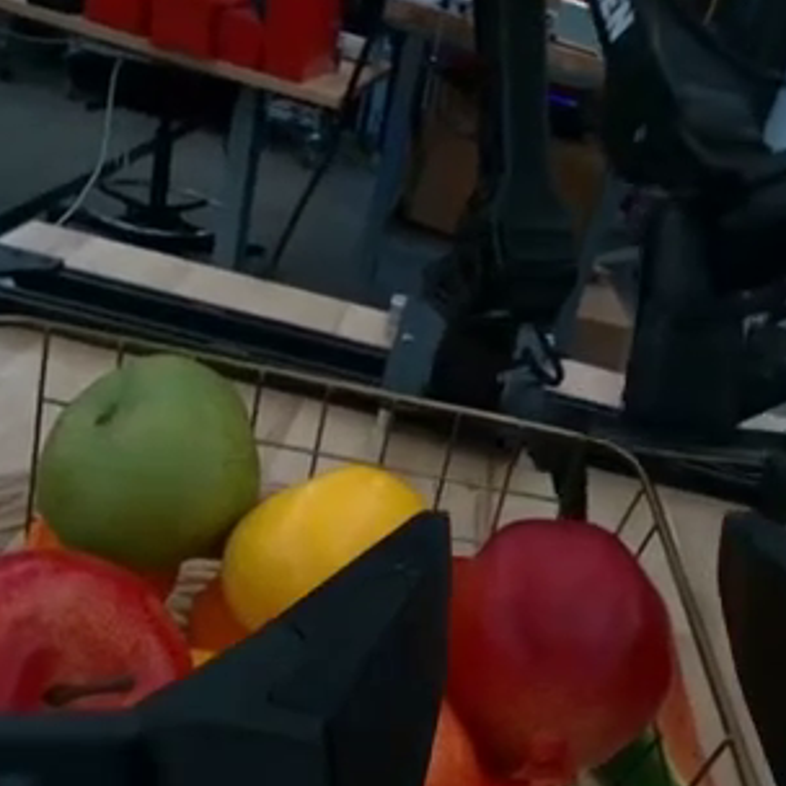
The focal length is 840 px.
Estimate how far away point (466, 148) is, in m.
2.416
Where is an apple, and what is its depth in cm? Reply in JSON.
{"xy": [40, 632], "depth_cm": 19.6}
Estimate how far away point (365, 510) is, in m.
0.288
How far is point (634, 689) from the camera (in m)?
0.260
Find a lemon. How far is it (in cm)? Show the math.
Position in the image: (327, 518)
Endpoints: (226, 590), (387, 473)
Span in pixels = sqrt((387 - 226)**2 + (590 - 473)**2) = 199 px
True span ~ 6.7 cm
Depth = focal length * true span / span in pixels = 840 * 6.7 / 199 = 28.3 cm
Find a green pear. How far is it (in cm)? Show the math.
Position in the image: (148, 474)
Endpoints: (53, 426), (256, 497)
Span in pixels = sqrt((256 - 53)**2 + (497 - 426)**2) = 215 px
True span ~ 7.2 cm
Depth = focal length * true span / span in pixels = 840 * 7.2 / 215 = 28.1 cm
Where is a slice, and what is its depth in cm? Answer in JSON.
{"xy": [650, 774], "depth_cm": 37.4}
